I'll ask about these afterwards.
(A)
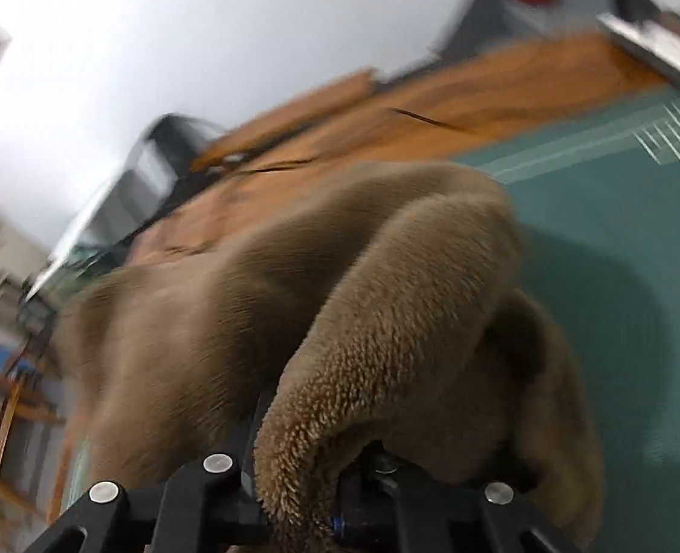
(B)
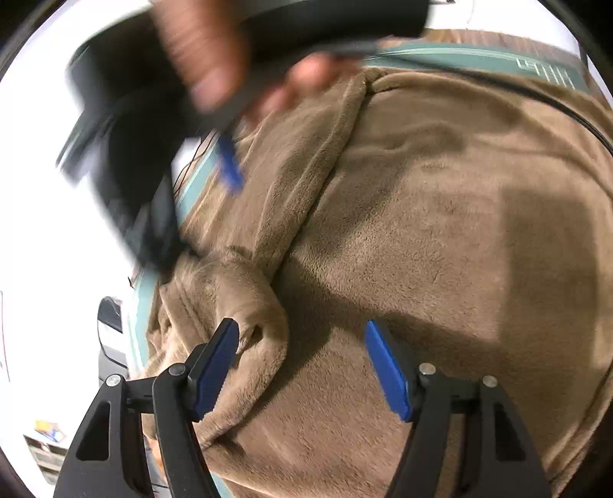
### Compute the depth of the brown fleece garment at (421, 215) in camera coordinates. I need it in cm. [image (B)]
Maybe 14cm.

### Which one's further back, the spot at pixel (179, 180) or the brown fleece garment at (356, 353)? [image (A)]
It's the spot at pixel (179, 180).

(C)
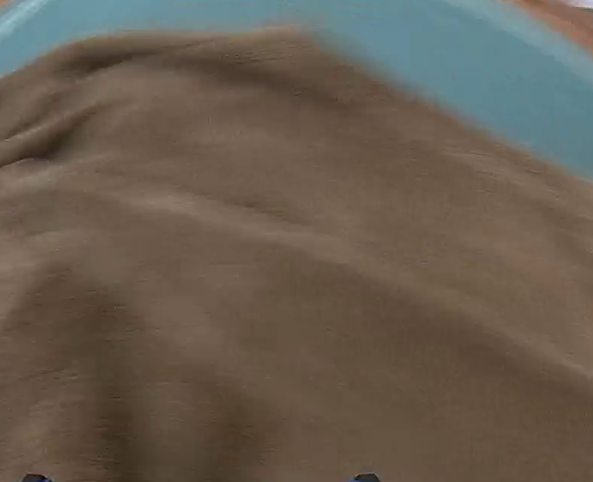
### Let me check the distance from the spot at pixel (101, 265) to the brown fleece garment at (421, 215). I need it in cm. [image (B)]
Just about 216cm.

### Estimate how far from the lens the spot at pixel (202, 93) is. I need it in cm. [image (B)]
Looks like 7cm.

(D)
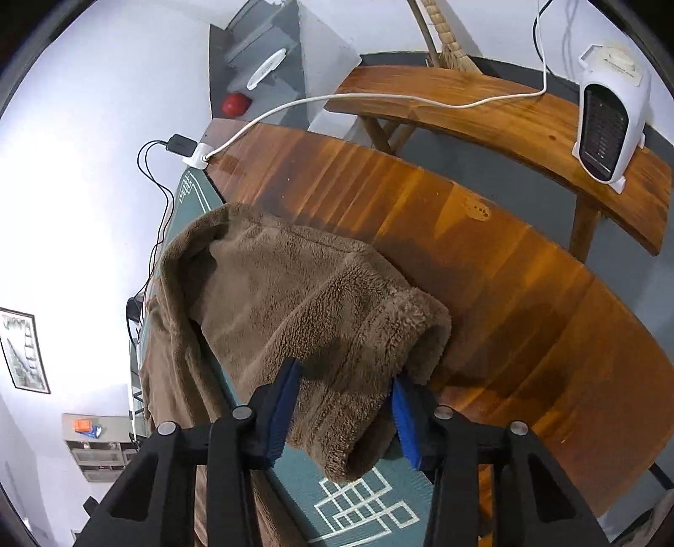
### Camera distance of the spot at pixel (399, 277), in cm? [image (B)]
Its depth is about 13cm.

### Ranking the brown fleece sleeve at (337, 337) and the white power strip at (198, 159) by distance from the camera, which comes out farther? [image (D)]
The more distant is the white power strip.

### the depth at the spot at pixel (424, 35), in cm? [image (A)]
134cm or so.

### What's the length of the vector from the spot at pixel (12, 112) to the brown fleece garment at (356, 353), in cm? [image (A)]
It's about 262cm.

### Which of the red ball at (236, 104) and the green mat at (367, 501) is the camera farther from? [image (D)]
Probably the red ball.

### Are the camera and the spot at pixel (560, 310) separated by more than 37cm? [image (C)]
Nope

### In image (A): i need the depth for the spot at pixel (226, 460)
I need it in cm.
That's 7cm.

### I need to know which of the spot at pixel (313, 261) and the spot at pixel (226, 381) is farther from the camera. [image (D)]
The spot at pixel (226, 381) sits farther back.

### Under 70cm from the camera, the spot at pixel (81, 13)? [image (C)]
Yep

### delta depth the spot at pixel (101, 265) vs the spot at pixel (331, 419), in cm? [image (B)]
131cm farther.

